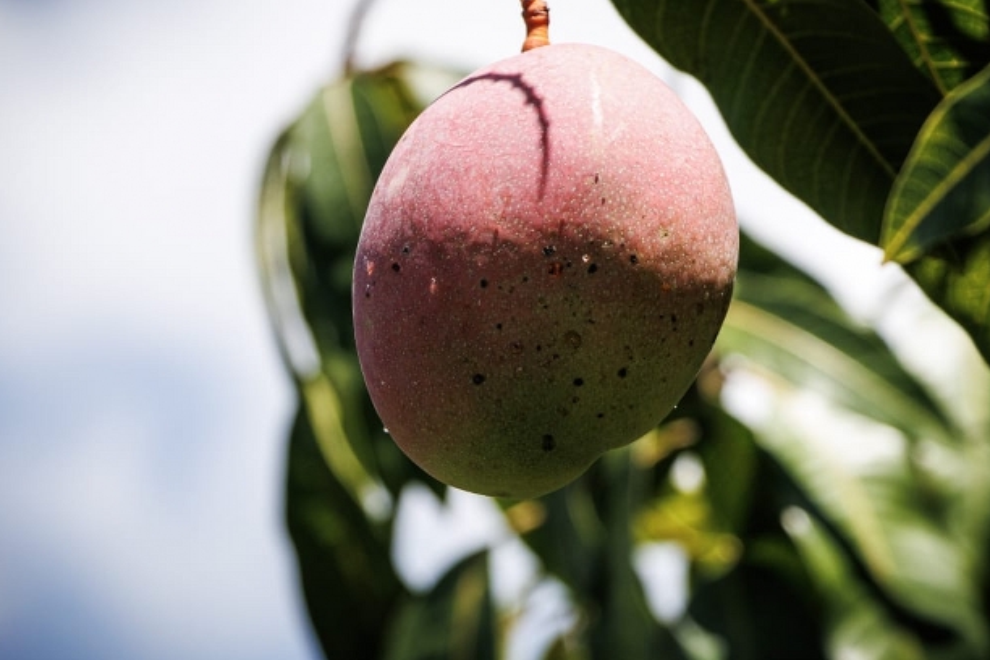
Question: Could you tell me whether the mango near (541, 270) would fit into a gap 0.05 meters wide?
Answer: nope

